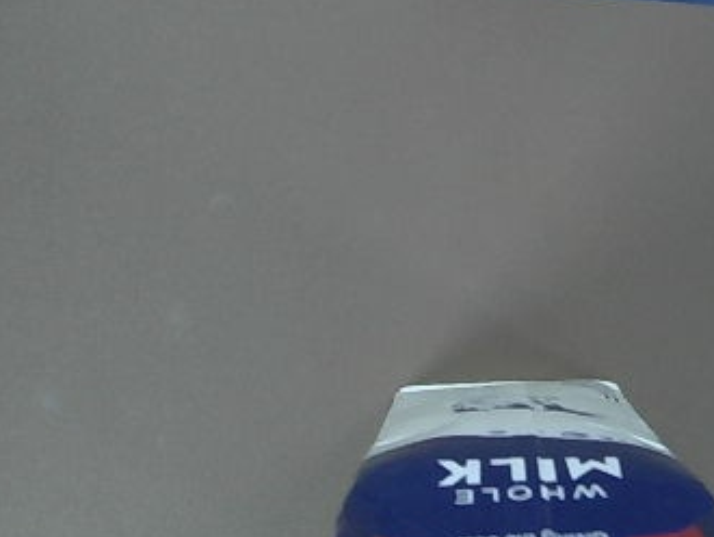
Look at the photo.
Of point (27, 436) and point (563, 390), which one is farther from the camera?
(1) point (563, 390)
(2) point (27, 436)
(2) point (27, 436)
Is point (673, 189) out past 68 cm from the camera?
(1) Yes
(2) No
(2) No
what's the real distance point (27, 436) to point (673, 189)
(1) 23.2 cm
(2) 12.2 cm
(1) 23.2 cm
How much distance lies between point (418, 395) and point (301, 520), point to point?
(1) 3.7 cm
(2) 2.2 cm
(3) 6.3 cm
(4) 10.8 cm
(3) 6.3 cm
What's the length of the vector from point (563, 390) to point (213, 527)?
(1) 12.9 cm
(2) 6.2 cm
(1) 12.9 cm
